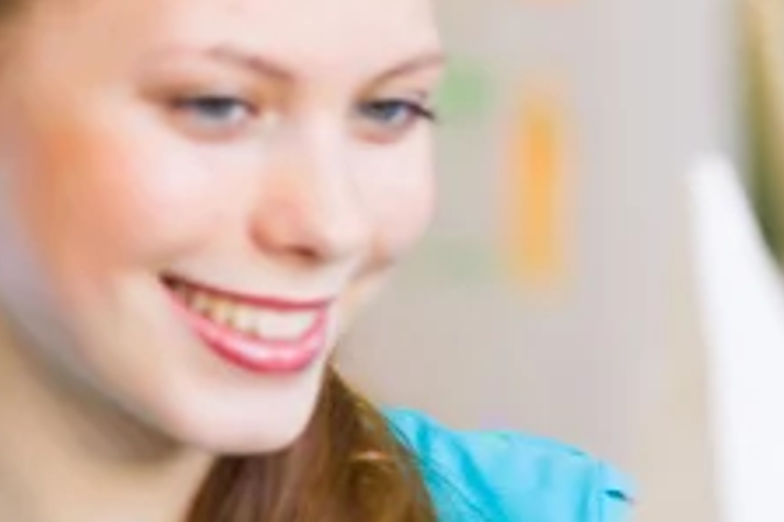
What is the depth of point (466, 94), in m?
3.820
